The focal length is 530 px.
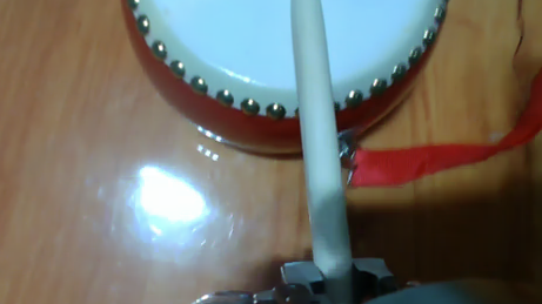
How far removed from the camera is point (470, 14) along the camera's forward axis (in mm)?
385

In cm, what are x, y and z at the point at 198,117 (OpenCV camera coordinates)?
(-4.0, -1.9, 29.2)

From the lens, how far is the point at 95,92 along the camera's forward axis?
1.174ft

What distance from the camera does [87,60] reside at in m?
0.36

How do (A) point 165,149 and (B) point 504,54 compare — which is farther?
(B) point 504,54

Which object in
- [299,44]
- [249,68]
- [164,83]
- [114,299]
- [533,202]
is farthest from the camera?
[533,202]

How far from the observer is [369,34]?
25.9 cm

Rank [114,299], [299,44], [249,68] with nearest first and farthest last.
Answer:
[299,44], [249,68], [114,299]

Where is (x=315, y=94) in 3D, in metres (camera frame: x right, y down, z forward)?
(0.017, -0.022, 0.204)

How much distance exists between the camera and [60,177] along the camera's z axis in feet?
1.14

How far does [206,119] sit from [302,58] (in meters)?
0.09

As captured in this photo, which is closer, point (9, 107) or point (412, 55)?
point (412, 55)

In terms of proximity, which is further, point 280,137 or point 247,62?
point 280,137

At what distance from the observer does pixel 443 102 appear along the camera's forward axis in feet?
1.22

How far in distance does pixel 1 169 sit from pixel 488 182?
32.5 centimetres

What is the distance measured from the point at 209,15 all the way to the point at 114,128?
137 mm

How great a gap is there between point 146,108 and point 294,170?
109 mm

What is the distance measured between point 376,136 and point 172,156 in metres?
0.14

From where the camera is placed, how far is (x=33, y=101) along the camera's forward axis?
13.94 inches

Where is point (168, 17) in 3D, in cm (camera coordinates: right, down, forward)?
(-4.9, -6.5, 25.3)

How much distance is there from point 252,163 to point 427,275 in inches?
5.35

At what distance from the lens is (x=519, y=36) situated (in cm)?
38.4

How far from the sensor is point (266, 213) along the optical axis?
354 millimetres
